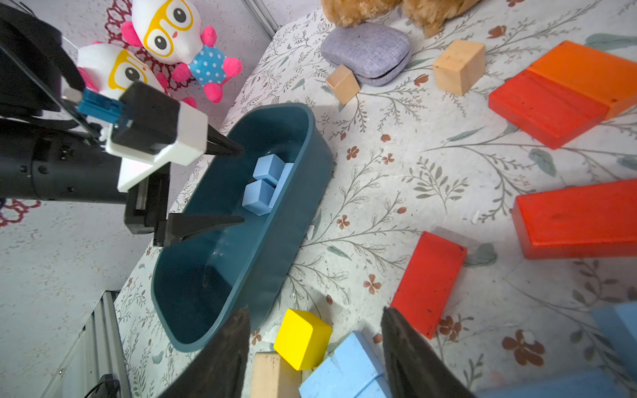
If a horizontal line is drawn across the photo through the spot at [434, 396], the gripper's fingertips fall above it.
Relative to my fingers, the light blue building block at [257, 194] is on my left.
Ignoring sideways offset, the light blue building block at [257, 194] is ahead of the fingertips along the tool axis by 18 centimeters.
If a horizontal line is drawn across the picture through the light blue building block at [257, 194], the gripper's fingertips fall below it.
